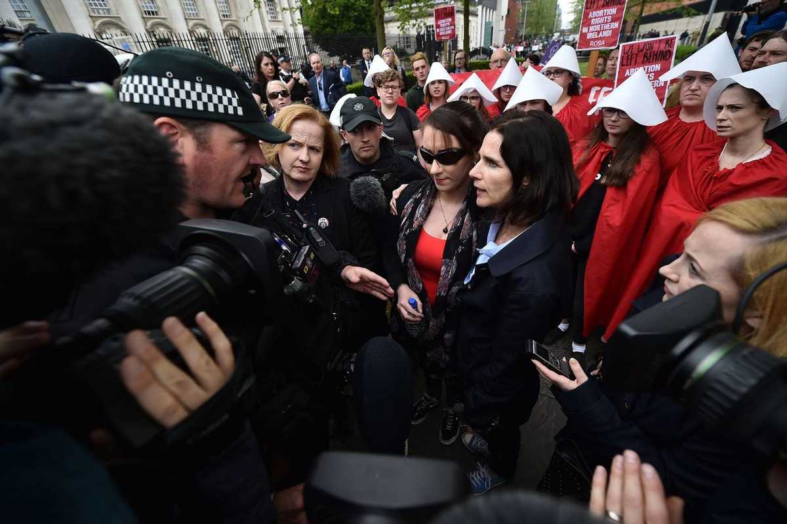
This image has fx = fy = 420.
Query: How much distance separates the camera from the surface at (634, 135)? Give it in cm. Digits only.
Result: 208
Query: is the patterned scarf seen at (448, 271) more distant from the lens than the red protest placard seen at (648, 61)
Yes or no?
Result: No.
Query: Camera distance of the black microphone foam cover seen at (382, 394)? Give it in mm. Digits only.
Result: 855
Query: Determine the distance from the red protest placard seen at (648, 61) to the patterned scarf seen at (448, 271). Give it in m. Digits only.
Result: 2.22
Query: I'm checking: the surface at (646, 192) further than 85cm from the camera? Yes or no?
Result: Yes.
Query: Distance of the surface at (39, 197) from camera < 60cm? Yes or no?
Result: Yes.
